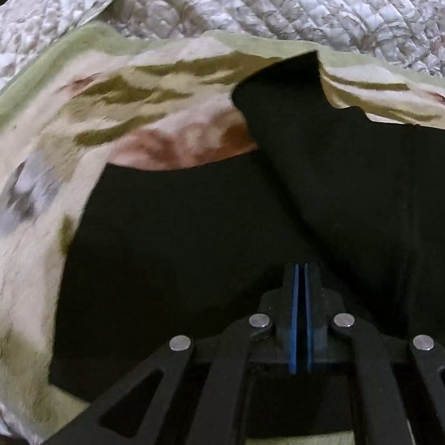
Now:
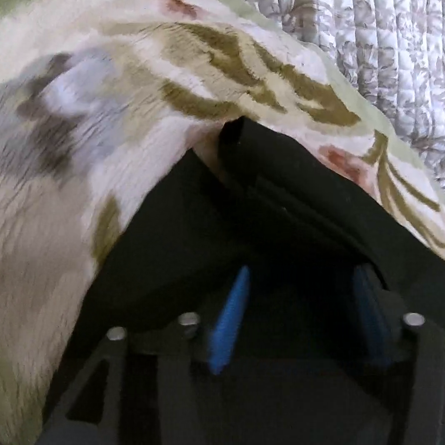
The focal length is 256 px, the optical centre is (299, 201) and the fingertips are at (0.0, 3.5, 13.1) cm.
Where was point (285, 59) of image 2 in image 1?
[172, 60]
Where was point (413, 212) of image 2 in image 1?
[374, 102]
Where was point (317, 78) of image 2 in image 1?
[215, 54]
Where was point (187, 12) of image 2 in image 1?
[87, 82]
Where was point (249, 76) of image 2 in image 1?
[144, 91]
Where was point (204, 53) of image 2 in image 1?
[98, 101]
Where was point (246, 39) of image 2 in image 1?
[127, 70]
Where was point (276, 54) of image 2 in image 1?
[161, 62]
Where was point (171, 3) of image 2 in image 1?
[75, 85]
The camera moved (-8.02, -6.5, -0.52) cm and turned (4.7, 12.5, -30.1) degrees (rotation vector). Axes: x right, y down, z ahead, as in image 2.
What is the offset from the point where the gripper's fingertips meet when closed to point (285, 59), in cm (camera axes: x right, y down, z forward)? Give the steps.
Same point in image 1: (172, 60)
Lens distortion: too large to triangulate
Estimated depth ≈ 22.1 cm
Right of the camera ≈ -1.4 cm
Down from the camera ≈ -13.7 cm
From the fingertips = (right, down, depth) - fingertips = (-1.4, -13.7, 22.1) - (0.0, 3.5, 13.1) = (-1.4, -17.2, 9.0) cm
Would closing now pinch that exact spot? no
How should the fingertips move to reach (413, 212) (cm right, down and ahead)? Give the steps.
Same point in image 1: (374, 102)
Lens distortion: large, but it has little effect on this depth
Without the rotation = (374, 102) rotated by (-4.7, -12.5, 30.1) degrees = (348, 162)
Shift in x = 348 - 413 = -65 px
Pixels from centre = 348 - 299 = 49 px
Depth = (focal length × move right - pixels from centre × move ahead) / shift = (256 × (-8.02) - 49 × (-0.52)) / (-65) = (-2053.12 - (-25.48)) / (-65) = -2027.64 / (-65) = 31.2 cm
Right of the camera ≈ 14.9 cm
Down from the camera ≈ 1.4 cm
From the fingertips = (right, down, depth) - fingertips = (14.9, 1.4, 31.2) - (0.0, 3.5, 13.1) = (14.9, -2.1, 18.1) cm
Would closing now pinch that exact spot? no
